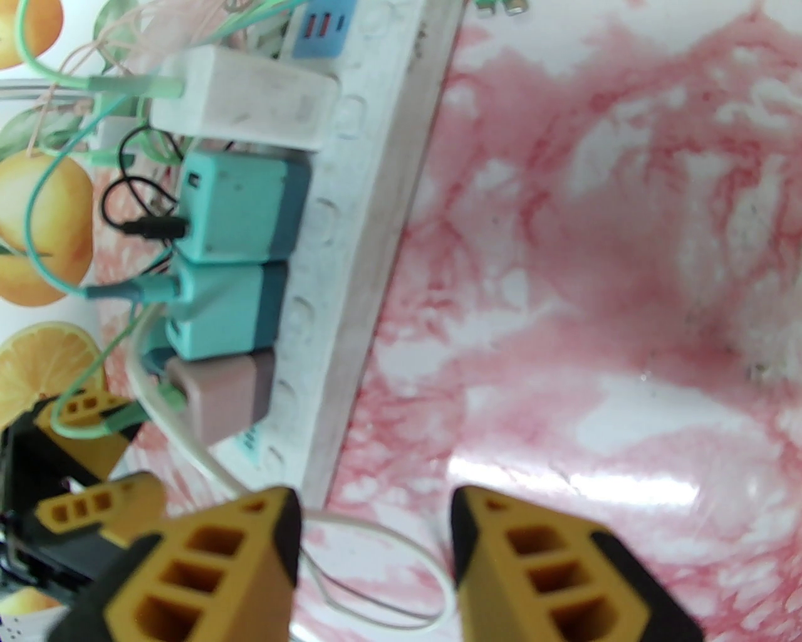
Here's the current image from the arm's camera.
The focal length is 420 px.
Would moving the gripper left in the camera's view bring it closer to the teal socket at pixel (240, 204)?
=> Yes.
If the teal socket must leave the photo by the nearest side, which way does it travel, left or right?
=> Left.
Suppose the left side of the image were blacked out. Would the white adapter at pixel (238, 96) be hidden?
=> Yes.
